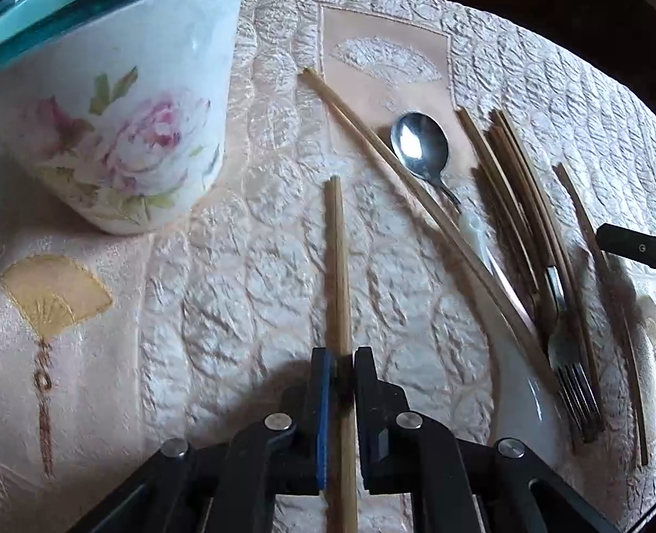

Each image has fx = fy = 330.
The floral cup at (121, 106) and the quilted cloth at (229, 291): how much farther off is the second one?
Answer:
by 6.1 centimeters
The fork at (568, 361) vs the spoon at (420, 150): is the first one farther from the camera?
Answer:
no
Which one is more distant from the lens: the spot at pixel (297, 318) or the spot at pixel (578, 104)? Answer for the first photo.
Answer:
I'd go with the spot at pixel (578, 104).
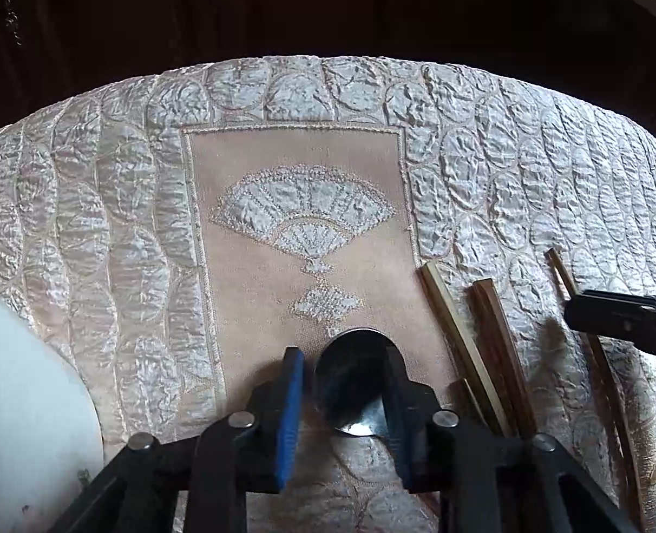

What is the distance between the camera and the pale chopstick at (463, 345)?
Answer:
The camera is 13.4 centimeters from the pale chopstick at (463, 345).
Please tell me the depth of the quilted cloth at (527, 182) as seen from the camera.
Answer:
16.6 centimeters.
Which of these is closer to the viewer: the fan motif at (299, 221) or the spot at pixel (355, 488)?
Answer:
Looks like the spot at pixel (355, 488).
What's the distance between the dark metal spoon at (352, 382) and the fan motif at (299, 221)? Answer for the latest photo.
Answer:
I'd say 7.2 centimeters.
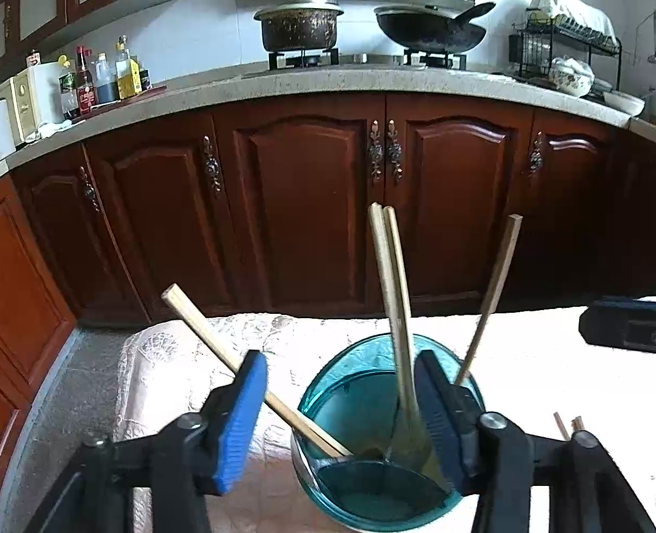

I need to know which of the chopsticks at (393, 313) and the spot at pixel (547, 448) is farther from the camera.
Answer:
My answer is the chopsticks at (393, 313).
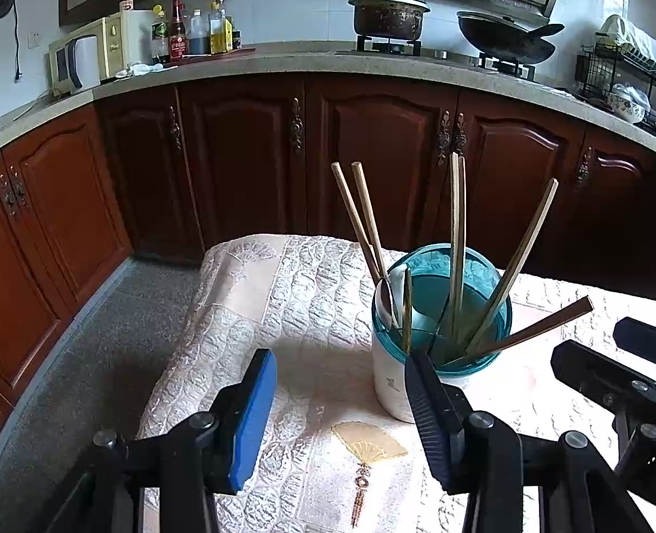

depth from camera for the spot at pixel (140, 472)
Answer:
About 6.2 centimeters from the camera.
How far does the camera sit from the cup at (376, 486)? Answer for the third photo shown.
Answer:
Somewhere near 18.5 centimeters.
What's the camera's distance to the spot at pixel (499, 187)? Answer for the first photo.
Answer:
18.3 centimeters or so.
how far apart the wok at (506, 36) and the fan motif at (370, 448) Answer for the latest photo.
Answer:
Around 105.8 centimeters, point to point.
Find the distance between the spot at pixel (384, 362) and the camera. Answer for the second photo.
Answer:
The camera is 11.1 centimeters from the spot at pixel (384, 362).
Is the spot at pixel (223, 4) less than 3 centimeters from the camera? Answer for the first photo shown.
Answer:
no
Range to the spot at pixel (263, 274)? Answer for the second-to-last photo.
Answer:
About 95.7 centimeters from the camera.
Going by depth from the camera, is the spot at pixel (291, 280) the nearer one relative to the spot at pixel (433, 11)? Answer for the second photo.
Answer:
yes
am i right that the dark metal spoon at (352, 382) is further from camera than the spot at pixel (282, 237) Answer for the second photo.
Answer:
no
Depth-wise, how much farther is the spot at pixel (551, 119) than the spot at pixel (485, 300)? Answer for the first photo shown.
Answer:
That's about 7.2 centimeters.
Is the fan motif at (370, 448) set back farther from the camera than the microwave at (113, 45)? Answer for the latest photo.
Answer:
no
